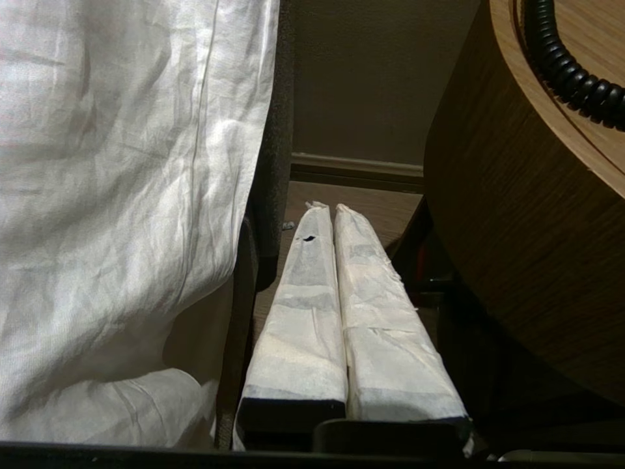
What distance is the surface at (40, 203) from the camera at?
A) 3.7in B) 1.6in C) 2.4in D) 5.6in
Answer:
D) 5.6in
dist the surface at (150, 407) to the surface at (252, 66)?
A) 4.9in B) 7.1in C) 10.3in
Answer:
B) 7.1in
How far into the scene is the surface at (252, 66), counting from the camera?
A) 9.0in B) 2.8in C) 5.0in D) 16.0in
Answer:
A) 9.0in
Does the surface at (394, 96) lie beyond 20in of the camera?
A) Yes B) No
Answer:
A) Yes
